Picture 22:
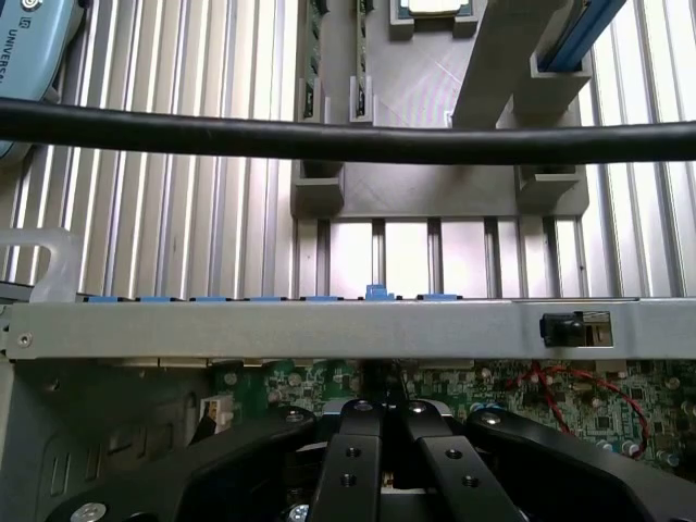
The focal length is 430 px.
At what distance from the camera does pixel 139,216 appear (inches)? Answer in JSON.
{"answer_in": 12.4}
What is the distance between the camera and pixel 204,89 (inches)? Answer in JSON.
{"answer_in": 13.0}
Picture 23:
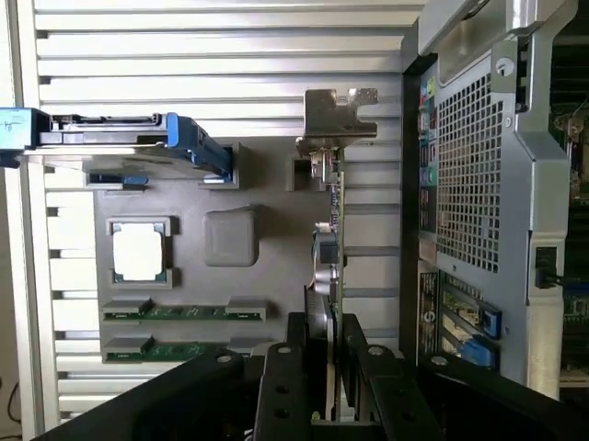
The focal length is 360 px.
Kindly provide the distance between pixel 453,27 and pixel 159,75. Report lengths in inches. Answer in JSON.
{"answer_in": 9.7}
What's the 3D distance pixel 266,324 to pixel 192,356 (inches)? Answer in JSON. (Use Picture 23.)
{"answer_in": 2.8}
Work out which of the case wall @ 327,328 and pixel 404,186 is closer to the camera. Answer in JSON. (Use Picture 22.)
{"answer": "case wall @ 327,328"}
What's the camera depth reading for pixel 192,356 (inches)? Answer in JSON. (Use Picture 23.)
{"answer_in": 12.6}
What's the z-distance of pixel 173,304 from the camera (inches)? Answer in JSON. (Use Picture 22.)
{"answer_in": 5.1}
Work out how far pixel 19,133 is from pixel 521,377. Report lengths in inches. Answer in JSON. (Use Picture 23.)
{"answer_in": 10.5}
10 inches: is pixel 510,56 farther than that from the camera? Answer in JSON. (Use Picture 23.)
{"answer": false}
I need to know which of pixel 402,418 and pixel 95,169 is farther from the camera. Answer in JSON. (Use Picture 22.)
{"answer": "pixel 95,169"}
